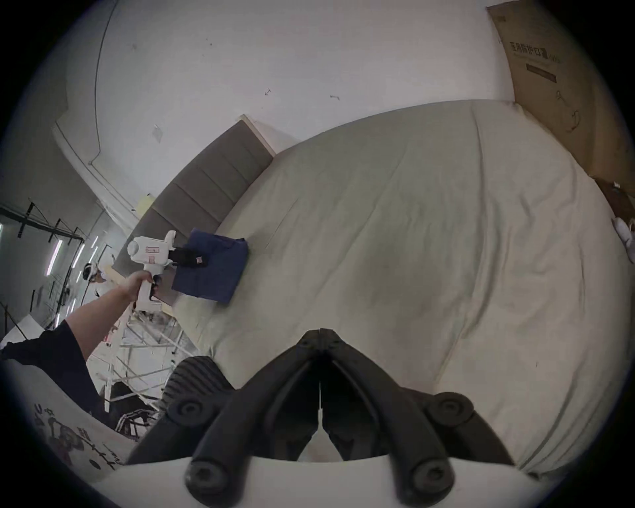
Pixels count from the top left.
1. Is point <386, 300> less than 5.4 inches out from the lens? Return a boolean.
False
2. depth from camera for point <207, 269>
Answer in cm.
48.7 centimeters
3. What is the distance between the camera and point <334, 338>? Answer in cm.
9.5 centimeters
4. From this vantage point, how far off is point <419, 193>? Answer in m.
0.338 meters
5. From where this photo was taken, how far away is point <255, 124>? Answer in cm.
103.6 centimeters
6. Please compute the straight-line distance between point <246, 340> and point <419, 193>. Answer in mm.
480 millimeters
